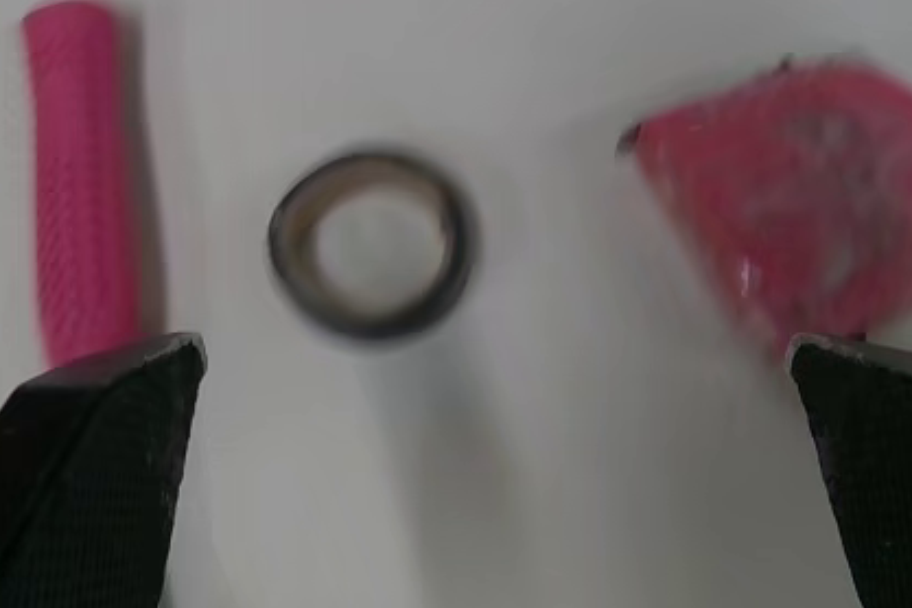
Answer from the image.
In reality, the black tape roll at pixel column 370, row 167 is 4.4 cm wide.
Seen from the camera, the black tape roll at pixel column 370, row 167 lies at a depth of 19.3 cm.
